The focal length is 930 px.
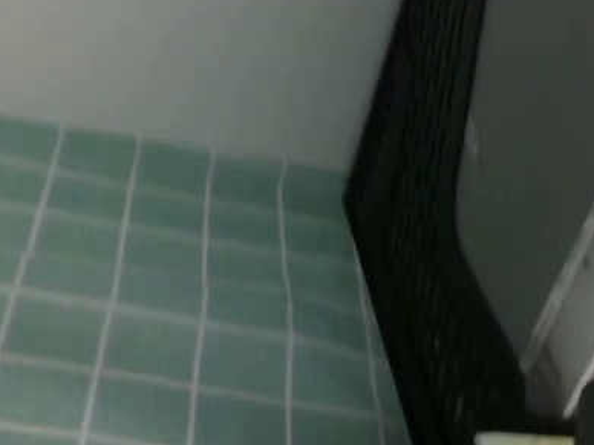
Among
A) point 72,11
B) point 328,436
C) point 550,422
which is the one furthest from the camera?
point 72,11

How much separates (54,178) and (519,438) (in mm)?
325

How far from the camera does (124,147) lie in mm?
601

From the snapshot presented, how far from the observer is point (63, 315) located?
1.575ft

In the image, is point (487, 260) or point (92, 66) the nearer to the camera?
point (487, 260)

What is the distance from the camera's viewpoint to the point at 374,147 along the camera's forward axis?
57.6 cm

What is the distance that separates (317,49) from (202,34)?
72 mm

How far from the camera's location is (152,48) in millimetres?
570

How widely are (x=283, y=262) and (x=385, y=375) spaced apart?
0.10m

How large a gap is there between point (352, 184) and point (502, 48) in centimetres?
21.5

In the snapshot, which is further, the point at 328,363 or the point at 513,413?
the point at 328,363

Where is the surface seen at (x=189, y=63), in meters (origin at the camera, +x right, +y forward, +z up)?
(-0.067, 0.579, 0.099)

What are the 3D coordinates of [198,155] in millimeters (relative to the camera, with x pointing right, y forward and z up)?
(-66, 617, 45)

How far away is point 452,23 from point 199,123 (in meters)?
0.20

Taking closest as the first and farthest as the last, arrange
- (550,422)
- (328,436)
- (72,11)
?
(550,422) → (328,436) → (72,11)

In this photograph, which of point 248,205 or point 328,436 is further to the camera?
point 248,205

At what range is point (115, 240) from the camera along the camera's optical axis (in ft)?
1.75

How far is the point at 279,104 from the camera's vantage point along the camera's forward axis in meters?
0.60

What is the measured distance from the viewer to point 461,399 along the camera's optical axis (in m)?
0.43

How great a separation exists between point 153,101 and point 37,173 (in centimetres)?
8.7

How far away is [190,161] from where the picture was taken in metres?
0.61

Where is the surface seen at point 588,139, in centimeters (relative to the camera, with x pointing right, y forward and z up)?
(10.6, 34.2, 3.0)

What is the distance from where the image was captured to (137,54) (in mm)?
572
